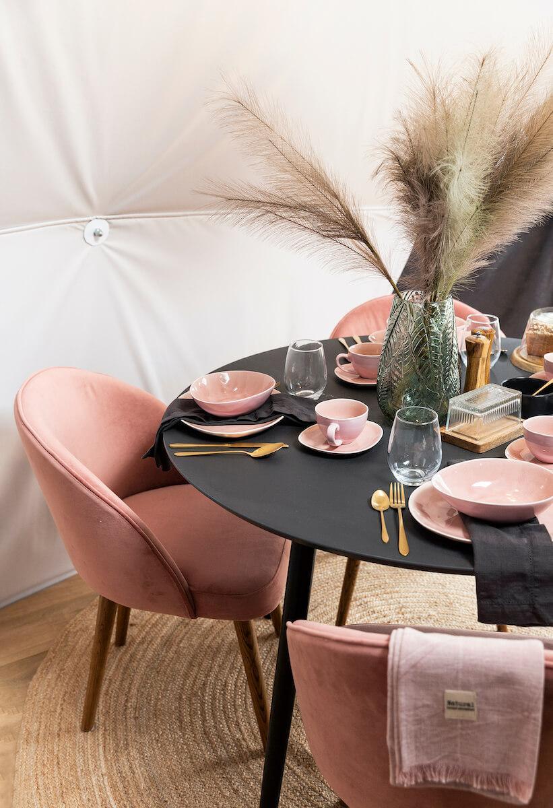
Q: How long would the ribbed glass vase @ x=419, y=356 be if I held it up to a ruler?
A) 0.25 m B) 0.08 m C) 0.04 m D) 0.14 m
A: A
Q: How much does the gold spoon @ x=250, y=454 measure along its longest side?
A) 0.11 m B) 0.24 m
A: B
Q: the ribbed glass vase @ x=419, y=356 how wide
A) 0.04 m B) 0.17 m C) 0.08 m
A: B
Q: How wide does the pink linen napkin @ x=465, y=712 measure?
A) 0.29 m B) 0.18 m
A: A
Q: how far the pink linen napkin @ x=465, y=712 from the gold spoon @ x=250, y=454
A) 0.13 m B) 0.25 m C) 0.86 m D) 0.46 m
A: C
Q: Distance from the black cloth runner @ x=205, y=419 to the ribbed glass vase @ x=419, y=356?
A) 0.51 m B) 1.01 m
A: A
